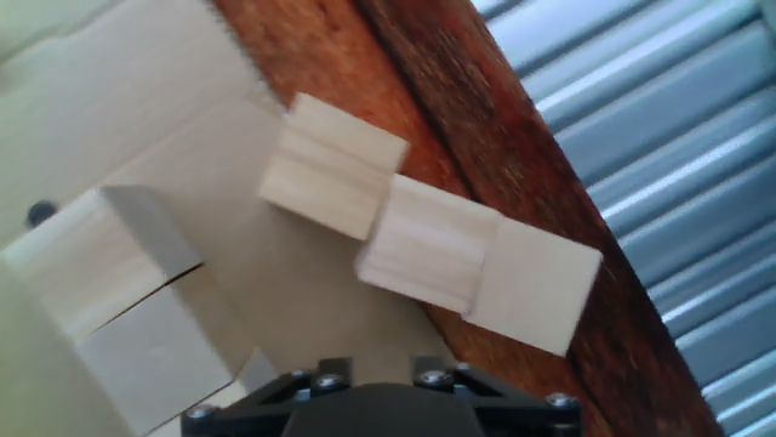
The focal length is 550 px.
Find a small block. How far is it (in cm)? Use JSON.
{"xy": [540, 268], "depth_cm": 29.4}
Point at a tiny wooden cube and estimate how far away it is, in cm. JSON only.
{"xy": [335, 163], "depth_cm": 27.9}
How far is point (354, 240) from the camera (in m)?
0.341
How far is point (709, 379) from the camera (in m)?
0.367
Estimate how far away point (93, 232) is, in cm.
27.3
